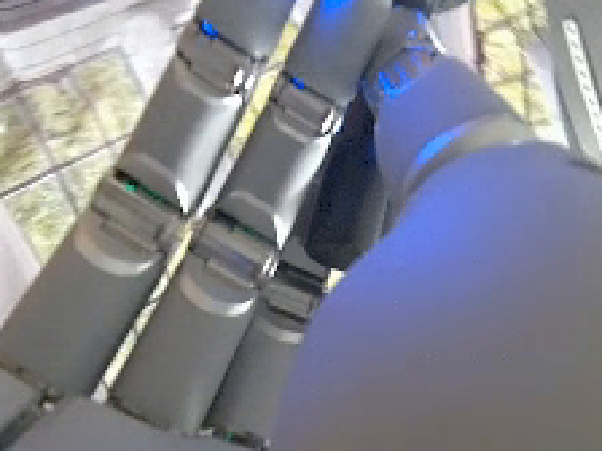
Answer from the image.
I'm trying to figure out if the spot at column 103, row 38 or the spot at column 511, row 76 is closer to the camera. Which? spot at column 103, row 38
Give the depth of the spot at column 170, row 197 relative to the camera. Answer in centimetres. Leave out the unit. 11
In this picture, how far from the camera is the spot at column 138, row 57? Answer in centimetres. Leave out the unit. 58
From the camera, how far is the spot at column 114, row 116? Answer in centimetres. Leave out the unit. 55
i need the depth for the spot at column 307, row 135
Answer in centimetres. Leave out the unit. 12
